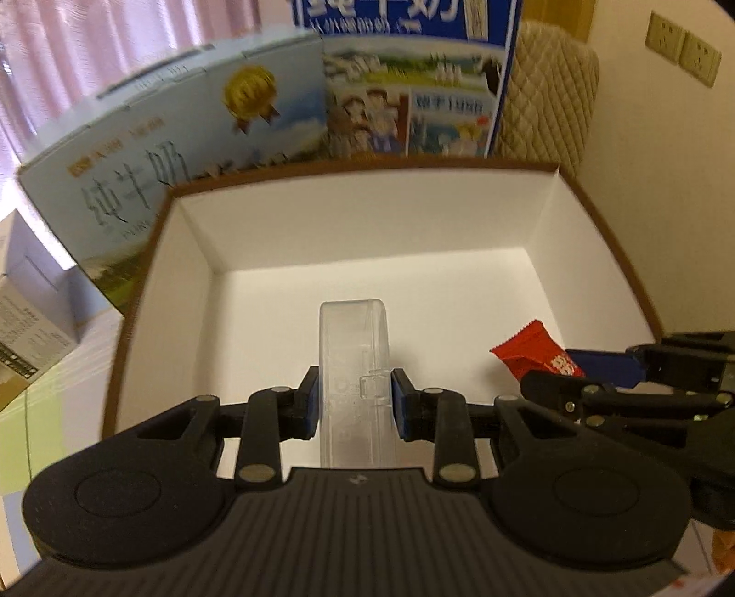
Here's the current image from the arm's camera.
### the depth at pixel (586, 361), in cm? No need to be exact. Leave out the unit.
15

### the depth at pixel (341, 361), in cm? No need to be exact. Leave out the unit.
14

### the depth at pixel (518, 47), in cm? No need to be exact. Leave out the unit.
39

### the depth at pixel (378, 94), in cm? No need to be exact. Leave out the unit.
32

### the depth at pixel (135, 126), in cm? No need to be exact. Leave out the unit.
19

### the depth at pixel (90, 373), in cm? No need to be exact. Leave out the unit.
26

